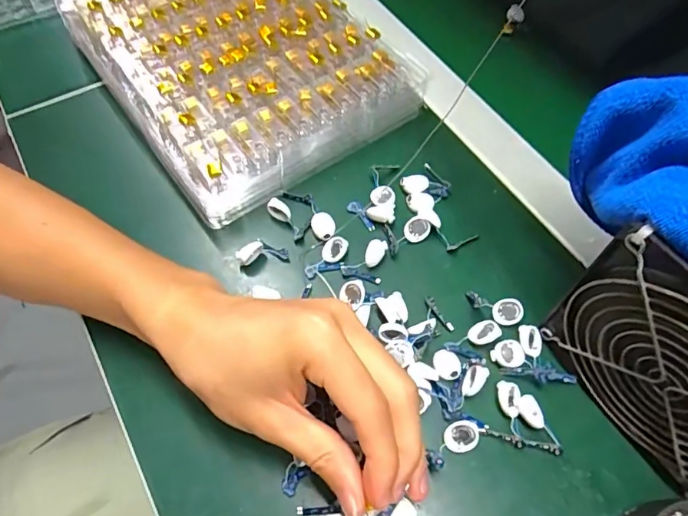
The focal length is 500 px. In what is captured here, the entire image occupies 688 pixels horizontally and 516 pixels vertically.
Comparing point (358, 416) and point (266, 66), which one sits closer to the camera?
point (358, 416)

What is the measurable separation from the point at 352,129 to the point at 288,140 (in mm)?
50

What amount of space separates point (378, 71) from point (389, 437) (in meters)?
0.277

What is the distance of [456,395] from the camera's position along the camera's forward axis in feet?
0.934

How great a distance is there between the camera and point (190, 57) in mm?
380

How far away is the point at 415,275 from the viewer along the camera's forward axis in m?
0.327

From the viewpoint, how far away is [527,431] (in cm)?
27.8

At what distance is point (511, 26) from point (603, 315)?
0.330 metres

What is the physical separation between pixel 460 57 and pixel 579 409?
2.625 feet

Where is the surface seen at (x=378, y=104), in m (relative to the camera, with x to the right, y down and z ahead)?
(0.026, -0.114, 0.369)

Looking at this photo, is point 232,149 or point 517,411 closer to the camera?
point 517,411

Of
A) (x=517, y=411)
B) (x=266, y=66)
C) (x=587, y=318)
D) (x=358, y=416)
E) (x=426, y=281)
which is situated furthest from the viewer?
(x=266, y=66)

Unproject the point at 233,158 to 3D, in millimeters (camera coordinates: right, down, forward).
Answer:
(-75, -68, 341)

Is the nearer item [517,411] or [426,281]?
[517,411]

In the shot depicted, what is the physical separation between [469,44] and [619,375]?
0.810 m

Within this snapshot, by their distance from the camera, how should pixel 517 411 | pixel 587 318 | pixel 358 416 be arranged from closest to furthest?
pixel 358 416 < pixel 587 318 < pixel 517 411

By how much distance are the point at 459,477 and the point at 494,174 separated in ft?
0.689

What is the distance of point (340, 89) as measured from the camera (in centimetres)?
36.9

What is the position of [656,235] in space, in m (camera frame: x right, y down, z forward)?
(0.127, -0.009, 0.203)

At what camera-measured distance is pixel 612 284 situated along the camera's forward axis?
0.231m

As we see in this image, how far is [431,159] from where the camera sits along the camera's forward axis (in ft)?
1.192

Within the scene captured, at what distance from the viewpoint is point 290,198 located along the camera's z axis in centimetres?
35.7

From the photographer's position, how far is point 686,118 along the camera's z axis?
0.680ft
